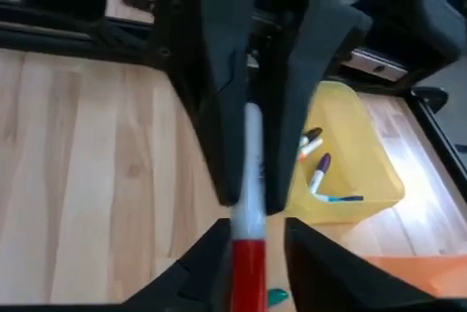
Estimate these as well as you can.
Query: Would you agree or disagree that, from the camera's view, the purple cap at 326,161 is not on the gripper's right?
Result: disagree
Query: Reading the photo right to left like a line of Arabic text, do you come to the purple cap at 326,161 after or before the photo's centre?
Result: before
